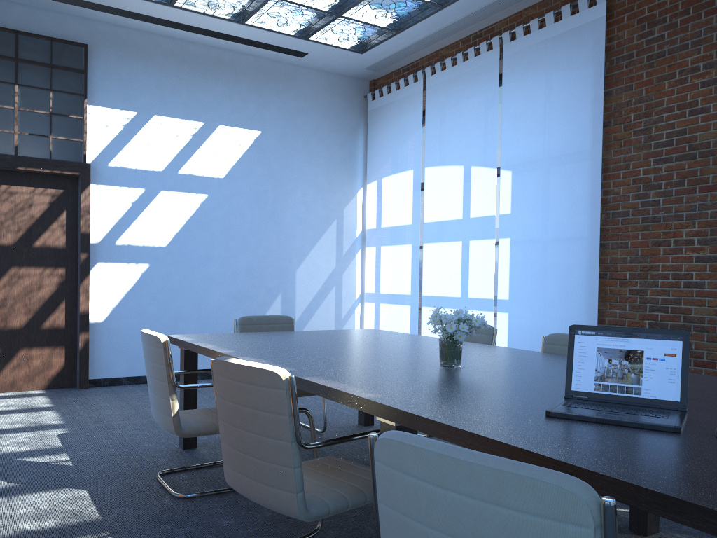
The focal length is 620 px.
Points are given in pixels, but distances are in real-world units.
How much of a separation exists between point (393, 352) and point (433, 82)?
4626 millimetres

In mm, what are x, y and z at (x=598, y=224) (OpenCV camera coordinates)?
(2080, -601, 5382)

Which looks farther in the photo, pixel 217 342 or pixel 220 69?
pixel 220 69

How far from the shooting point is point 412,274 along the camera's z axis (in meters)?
7.65

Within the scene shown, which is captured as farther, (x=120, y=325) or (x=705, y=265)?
(x=120, y=325)

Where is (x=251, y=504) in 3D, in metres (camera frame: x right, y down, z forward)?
(-0.58, 1.15, 3.39)

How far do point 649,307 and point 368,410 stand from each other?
3685 millimetres

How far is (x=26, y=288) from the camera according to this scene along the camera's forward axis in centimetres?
651

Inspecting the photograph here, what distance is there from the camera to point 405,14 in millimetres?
6471

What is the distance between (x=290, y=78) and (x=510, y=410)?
6845 millimetres

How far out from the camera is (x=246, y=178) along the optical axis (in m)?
7.71

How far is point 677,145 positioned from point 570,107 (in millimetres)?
1102

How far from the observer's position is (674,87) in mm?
4882

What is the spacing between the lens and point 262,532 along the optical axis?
3020 mm

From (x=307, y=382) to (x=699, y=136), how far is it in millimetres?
3832

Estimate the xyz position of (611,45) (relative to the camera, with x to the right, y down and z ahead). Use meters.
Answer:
(2.19, -2.14, 5.37)

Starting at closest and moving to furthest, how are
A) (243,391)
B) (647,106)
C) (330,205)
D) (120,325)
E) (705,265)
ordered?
(243,391), (705,265), (647,106), (120,325), (330,205)

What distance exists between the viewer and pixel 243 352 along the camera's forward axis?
3583 mm

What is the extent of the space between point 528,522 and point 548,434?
29.1 inches

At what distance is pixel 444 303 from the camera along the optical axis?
23.4ft

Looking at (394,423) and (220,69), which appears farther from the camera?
(220,69)

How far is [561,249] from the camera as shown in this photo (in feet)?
18.7

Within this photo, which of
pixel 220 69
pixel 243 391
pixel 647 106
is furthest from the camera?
pixel 220 69
